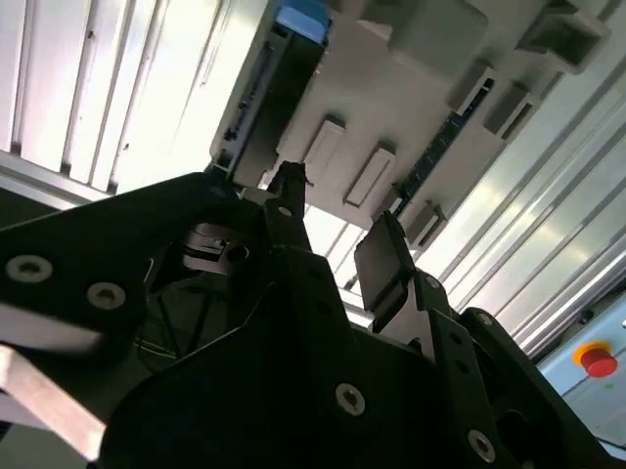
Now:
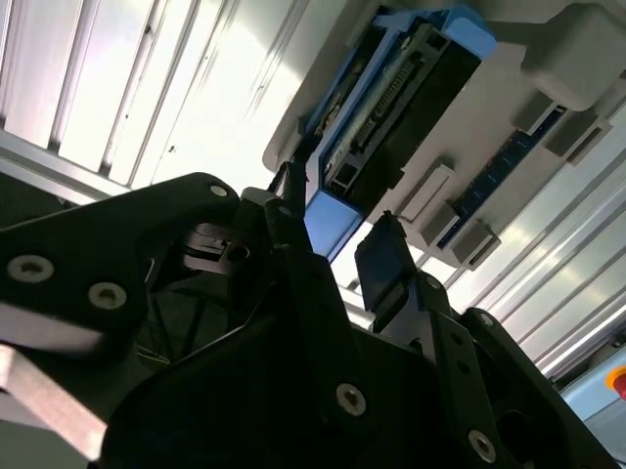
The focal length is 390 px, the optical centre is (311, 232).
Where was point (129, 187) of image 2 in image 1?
[90, 185]
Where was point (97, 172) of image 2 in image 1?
[58, 172]
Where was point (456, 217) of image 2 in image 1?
[398, 199]
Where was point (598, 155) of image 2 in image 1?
[541, 132]
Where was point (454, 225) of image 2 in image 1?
[398, 207]
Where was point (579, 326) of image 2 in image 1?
[546, 305]
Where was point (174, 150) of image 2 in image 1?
[128, 148]
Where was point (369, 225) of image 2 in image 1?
[321, 211]
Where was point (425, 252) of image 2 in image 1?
hidden
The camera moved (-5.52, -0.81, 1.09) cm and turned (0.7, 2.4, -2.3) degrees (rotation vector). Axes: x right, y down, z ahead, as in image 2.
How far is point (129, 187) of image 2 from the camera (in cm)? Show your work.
In image 1: (90, 185)
Lens distortion: small
Corrected for the turn = (90, 185) rotated by (-0.7, -2.4, 2.3) degrees = (70, 179)
Shift in x = 70 - 129 = -59 px
Pixels from centre = 70 - 311 = -241 px
Depth = (focal length * move right - pixels from centre * move ahead) / shift = (390 * (-5.52) - (-241) * 1.09) / (-59) = (-2152.8 - (-262.69)) / (-59) = -1890.11 / (-59) = 32.0 cm
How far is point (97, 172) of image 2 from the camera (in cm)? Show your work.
In image 1: (58, 172)
Lens distortion: small
Corrected for the turn = (58, 172) rotated by (-0.7, -2.4, 2.3) degrees = (37, 165)
Shift in x = 37 - 97 = -60 px
Pixels from centre = 37 - 311 = -274 px
Depth = (focal length * move right - pixels from centre * move ahead) / shift = (390 * (-5.52) - (-274) * 1.09) / (-60) = (-2152.8 - (-298.66)) / (-60) = -1854.14 / (-60) = 30.9 cm
